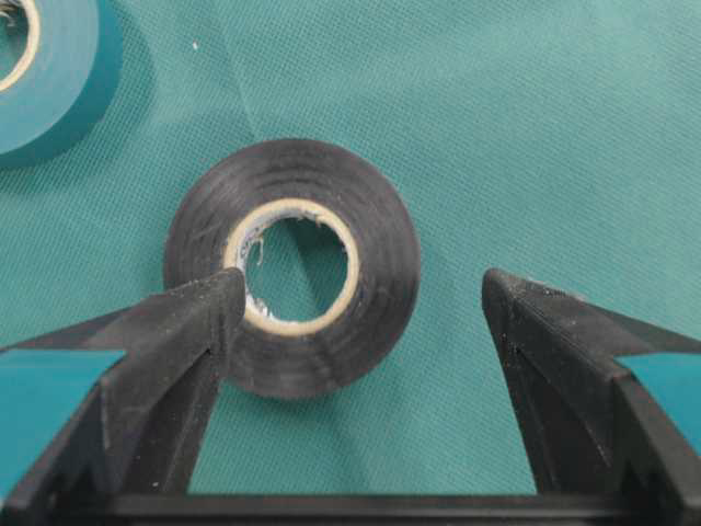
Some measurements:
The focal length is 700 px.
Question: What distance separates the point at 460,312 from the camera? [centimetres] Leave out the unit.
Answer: 20.1

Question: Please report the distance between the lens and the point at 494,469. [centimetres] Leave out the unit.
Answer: 19.8

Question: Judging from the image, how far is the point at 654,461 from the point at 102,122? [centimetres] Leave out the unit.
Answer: 18.0

